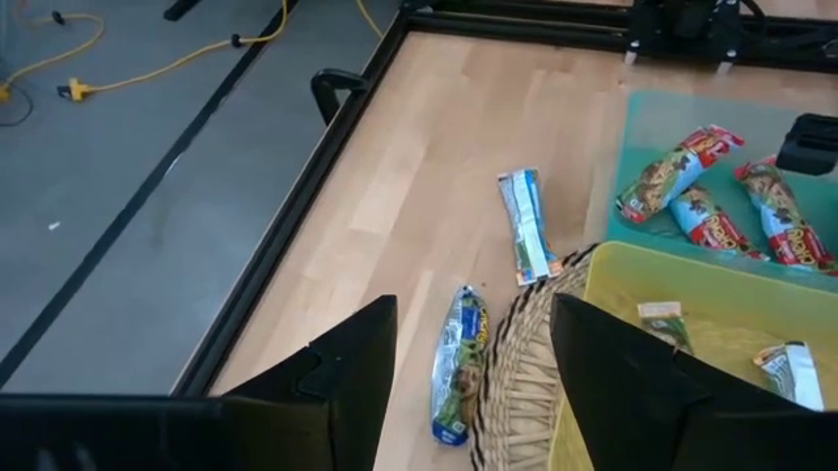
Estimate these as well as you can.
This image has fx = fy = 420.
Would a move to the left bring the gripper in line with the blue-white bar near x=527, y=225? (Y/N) N
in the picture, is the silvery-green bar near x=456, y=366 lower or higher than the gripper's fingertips lower
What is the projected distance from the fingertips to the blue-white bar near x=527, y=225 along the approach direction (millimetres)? 287 mm
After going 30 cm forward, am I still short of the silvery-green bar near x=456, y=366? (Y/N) N
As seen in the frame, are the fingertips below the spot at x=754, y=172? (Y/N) Y
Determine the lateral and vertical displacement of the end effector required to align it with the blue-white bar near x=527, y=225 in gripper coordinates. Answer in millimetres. 88 mm right; 69 mm down
